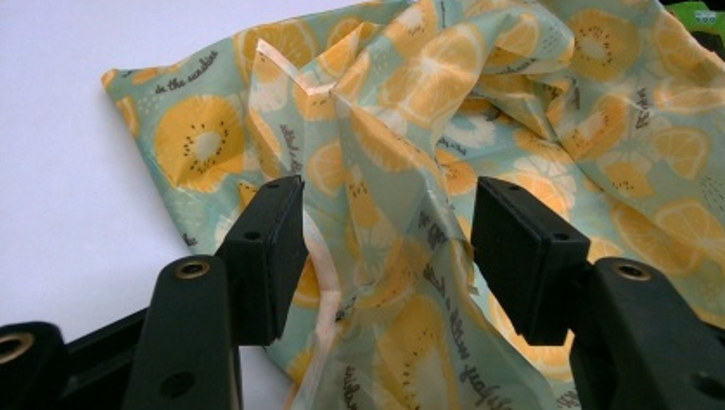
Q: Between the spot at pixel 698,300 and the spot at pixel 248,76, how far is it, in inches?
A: about 10 in
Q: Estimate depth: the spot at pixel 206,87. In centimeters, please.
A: about 17 cm
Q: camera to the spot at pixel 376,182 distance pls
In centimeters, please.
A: about 11 cm
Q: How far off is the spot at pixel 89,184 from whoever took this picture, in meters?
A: about 0.17 m
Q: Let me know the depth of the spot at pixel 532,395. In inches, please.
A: about 3 in
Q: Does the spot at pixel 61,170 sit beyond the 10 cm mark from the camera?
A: yes
